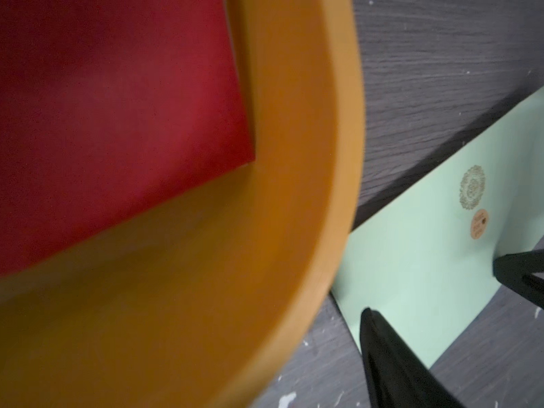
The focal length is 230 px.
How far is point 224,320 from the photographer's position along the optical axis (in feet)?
0.16

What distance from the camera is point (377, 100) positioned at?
0.11m

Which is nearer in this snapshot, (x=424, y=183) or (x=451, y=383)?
(x=424, y=183)

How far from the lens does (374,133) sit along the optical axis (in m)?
0.11

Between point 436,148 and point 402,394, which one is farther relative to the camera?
point 436,148

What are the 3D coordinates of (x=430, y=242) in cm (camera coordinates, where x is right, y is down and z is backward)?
(9.2, 2.1, -12.4)

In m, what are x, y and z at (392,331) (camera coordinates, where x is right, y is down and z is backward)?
(0.042, 0.041, -0.077)

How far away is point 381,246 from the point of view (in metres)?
0.12

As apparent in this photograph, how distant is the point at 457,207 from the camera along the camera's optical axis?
12.7 centimetres

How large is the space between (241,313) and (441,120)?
14.4cm

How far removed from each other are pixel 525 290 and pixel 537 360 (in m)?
0.11

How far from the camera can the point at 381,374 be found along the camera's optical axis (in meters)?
0.07

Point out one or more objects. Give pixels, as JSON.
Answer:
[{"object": "box", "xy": [298, 176]}]

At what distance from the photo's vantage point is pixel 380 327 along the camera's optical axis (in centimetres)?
7.9

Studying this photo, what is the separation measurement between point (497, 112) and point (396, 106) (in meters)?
0.09

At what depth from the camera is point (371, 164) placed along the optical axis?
111mm

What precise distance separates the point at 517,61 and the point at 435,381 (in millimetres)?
200

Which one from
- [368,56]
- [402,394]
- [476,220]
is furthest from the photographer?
[476,220]
